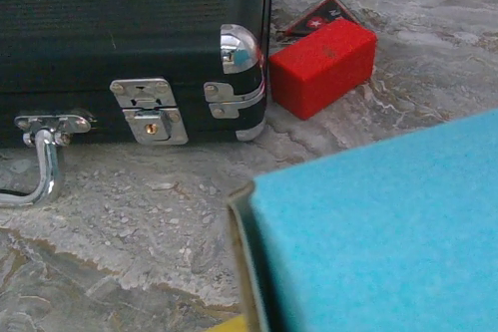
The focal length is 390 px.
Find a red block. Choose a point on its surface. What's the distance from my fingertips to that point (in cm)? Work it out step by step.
Where the fingertips would meet: at (301, 328), depth ~ 9.3 cm
Red block: at (316, 70), depth ~ 20.8 cm
Forward = object depth - fingertip depth = 20.8 - 9.3 = 11.5 cm
Right of the fingertips ~ 1.0 cm
Down from the fingertips ~ -9.4 cm
Distance = sqrt(forward**2 + right**2 + down**2) = sqrt(11.5**2 + 1.0**2 + (-9.4)**2) = 14.9 cm
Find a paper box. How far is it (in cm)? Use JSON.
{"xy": [425, 269], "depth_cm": 6.0}
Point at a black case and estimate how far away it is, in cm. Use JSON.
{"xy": [108, 41], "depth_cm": 17.1}
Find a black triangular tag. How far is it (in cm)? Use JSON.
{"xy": [329, 10], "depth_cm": 28.6}
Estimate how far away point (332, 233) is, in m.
0.066
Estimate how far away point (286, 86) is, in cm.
21.7
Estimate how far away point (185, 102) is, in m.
0.183
